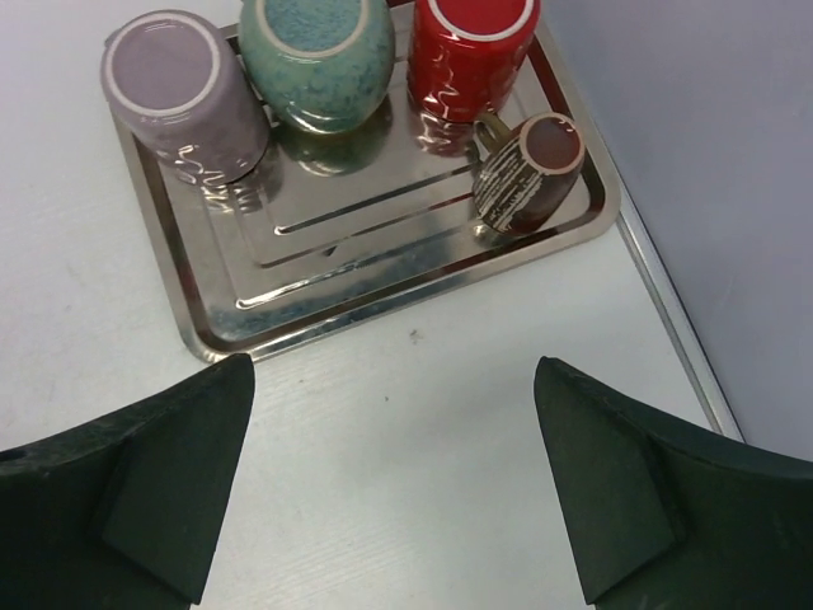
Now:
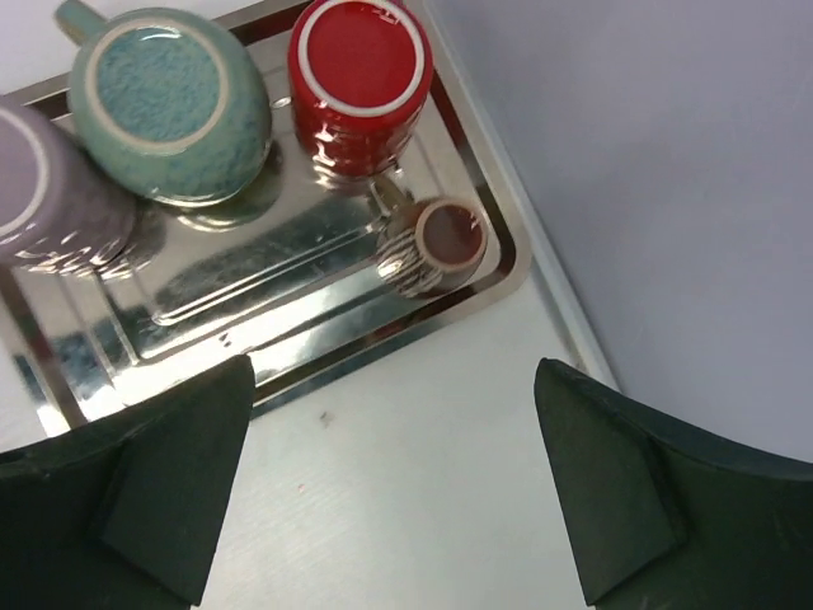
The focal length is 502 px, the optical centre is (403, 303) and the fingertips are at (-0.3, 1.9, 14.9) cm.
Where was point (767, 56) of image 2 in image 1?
out of view
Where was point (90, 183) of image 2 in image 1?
[244, 93]
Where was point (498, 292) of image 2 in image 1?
[586, 233]
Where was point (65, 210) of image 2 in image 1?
[224, 105]
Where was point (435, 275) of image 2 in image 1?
[533, 182]
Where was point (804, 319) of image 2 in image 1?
out of view
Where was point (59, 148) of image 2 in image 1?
[228, 56]
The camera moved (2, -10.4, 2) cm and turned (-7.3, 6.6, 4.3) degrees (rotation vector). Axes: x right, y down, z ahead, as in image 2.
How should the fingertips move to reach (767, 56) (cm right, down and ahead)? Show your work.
Match in image 1: out of view, so can't triangulate
Estimated depth ≈ 19.5 cm
Right of the camera ≈ 14.3 cm
Down from the camera ≈ -9.7 cm
Offset = (right, down, depth) - fingertips = (14.3, -9.7, 19.5) - (-0.3, 1.9, 14.9) = (14.6, -11.6, 4.6) cm
Between the fingers? no
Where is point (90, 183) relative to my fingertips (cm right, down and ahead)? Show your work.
Match in image 1: (244, 93)
Lens distortion: small
With the camera's turn undone = (244, 93) rotated by (7.3, -6.6, -4.3) degrees = (145, 17)
Parallax in y = 17 - 183 = -166 px
Pixels from centre = 17 - 303 = -286 px
Depth = (focal length * move down - pixels from centre * move ahead) / parallax = (502 * (-10.4) - (-286) * 2) / (-166) = (-5220.8 - (-572)) / (-166) = -4648.8 / (-166) = 28.0 cm
Right of the camera ≈ -17.7 cm
Down from the camera ≈ -6.8 cm
Offset = (right, down, depth) - fingertips = (-17.7, -6.8, 28.0) - (-0.3, 1.9, 14.9) = (-17.4, -8.7, 13.1) cm
Between the fingers? no
